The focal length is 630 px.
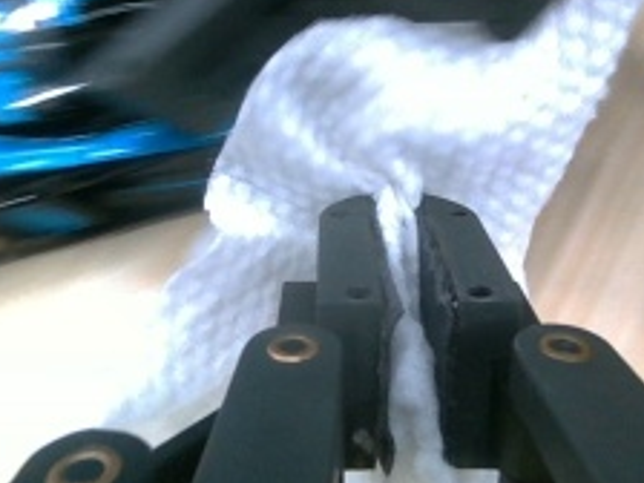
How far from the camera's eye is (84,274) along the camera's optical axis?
129mm

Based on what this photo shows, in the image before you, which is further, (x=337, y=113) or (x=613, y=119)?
(x=613, y=119)

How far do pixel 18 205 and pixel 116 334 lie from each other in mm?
31

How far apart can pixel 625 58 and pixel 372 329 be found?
15.7 cm

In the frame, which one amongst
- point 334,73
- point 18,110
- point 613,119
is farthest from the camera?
point 613,119

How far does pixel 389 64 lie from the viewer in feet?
0.320

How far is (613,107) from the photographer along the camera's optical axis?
175 millimetres

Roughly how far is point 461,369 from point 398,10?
0.058 m

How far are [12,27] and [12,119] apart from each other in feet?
0.066

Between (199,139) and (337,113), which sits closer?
(337,113)

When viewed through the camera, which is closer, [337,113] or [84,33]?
[337,113]

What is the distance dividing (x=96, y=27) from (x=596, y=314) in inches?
4.89

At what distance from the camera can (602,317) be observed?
0.473 feet

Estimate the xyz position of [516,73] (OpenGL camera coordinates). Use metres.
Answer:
(0.033, 0.028, -0.103)

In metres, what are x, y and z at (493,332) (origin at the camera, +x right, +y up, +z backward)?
(0.019, -0.010, -0.068)

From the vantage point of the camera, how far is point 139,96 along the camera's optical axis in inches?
3.88

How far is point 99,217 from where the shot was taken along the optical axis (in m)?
0.127

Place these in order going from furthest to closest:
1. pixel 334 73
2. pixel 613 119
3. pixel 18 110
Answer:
pixel 613 119 → pixel 18 110 → pixel 334 73

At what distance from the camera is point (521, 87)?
0.103 meters

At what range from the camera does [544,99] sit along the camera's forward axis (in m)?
0.104

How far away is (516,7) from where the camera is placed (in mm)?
100

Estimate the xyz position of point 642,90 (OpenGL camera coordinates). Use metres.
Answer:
(0.095, 0.045, -0.180)

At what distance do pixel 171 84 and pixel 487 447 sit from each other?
70 mm
